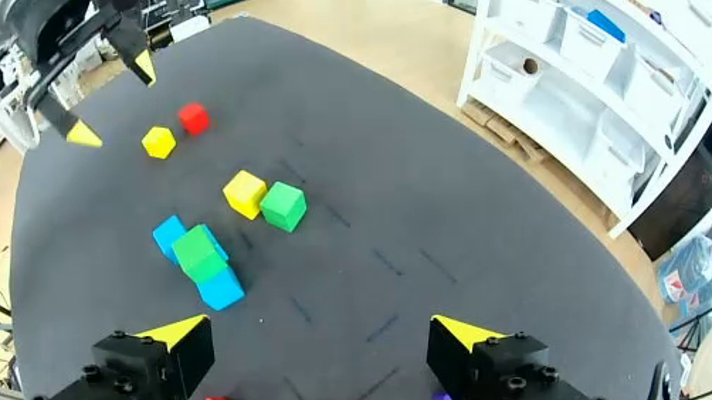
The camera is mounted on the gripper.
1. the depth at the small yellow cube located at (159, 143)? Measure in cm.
33.8 cm
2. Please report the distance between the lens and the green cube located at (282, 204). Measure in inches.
10.4 in
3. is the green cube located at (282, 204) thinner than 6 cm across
Yes
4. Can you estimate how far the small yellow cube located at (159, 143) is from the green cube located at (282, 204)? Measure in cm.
21.2 cm
